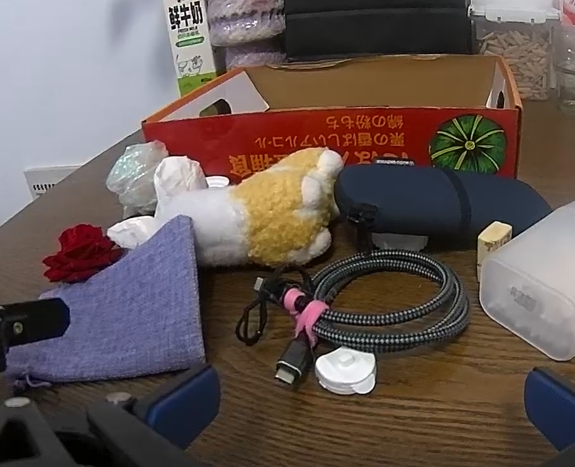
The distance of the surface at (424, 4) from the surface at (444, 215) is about 410mm.
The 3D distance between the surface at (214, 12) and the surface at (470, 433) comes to 674mm.
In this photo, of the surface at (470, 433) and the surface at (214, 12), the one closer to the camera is the surface at (470, 433).
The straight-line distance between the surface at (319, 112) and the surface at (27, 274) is 290mm.
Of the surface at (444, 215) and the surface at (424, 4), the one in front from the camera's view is the surface at (444, 215).
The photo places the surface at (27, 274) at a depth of 376mm.
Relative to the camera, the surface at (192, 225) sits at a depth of 288mm.
